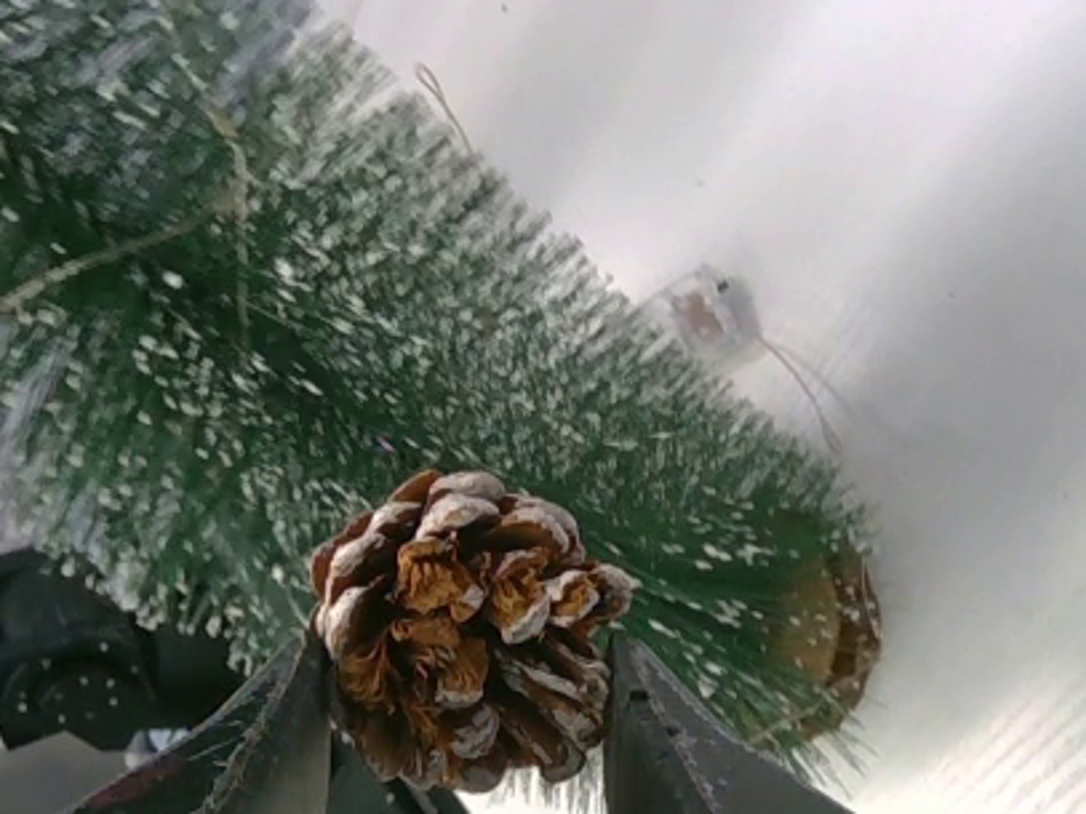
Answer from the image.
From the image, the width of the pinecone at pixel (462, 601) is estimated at 3.8 centimeters.
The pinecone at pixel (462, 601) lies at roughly 13.1 centimeters from the camera.
